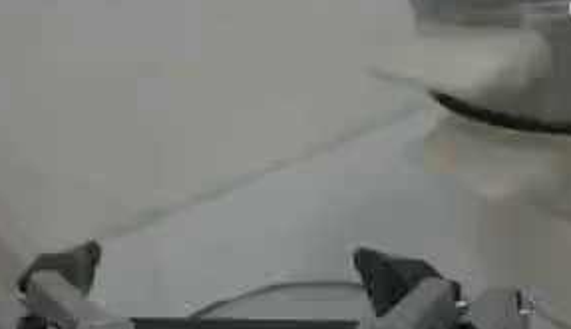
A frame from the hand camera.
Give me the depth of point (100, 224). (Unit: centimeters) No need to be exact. about 74 centimeters
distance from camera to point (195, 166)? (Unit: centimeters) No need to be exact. about 73 centimeters
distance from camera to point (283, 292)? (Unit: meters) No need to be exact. about 0.55 meters
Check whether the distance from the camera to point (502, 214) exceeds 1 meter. no
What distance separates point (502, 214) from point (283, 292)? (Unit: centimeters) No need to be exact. about 20 centimeters
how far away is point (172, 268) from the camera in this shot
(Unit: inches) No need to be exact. about 25 inches
